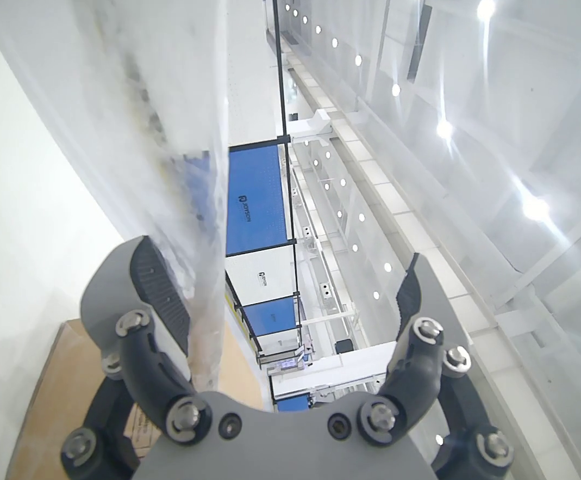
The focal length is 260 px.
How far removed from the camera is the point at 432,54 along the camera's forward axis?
8.541m

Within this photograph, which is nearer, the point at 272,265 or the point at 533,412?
the point at 272,265

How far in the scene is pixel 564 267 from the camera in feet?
19.252

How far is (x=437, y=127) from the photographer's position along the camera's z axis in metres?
8.759

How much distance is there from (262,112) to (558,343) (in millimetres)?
8911

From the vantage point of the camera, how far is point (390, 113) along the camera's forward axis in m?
10.635

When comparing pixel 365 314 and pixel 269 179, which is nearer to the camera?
pixel 269 179

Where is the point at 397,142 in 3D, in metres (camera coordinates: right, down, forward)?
(4.167, -3.802, 10.197)

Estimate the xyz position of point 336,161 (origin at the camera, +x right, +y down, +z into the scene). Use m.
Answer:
(2.110, -3.555, 11.906)

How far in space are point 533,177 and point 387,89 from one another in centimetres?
688.8

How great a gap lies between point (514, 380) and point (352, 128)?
35.374 ft

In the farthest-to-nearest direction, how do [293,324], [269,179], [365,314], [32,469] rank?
1. [365,314]
2. [293,324]
3. [269,179]
4. [32,469]

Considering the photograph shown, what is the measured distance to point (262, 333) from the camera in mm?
5173

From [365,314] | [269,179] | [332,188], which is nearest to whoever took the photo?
[269,179]

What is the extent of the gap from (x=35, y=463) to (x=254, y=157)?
2.433m

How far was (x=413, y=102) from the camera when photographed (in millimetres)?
9520

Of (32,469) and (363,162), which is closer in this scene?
(32,469)

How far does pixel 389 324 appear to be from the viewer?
29.682ft

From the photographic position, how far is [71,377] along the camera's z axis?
0.214m

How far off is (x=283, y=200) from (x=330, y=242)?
8.282 metres

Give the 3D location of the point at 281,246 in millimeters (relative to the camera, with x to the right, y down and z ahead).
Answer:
(-115, 82, 3393)

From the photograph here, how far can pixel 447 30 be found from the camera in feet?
25.470

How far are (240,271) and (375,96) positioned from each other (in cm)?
1101.2
